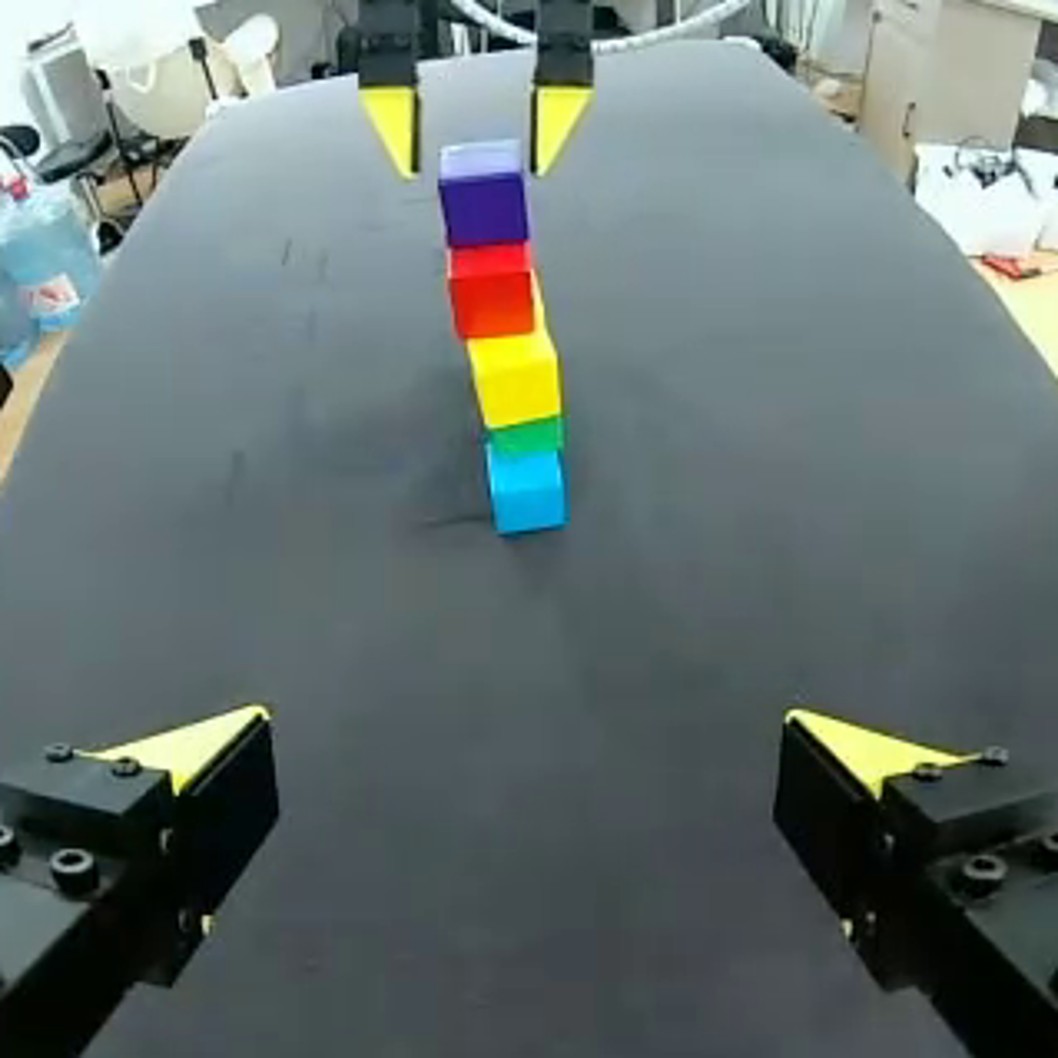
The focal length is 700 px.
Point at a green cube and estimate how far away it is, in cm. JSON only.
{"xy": [532, 436], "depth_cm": 28.4}
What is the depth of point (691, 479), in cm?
32.6
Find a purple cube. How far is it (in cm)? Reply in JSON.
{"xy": [479, 177], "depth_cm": 22.8}
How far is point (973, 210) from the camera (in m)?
1.61
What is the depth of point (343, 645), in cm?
28.4
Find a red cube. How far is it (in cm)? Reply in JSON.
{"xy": [485, 276], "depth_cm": 24.2}
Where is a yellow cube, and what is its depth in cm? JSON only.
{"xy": [515, 366], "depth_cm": 25.4}
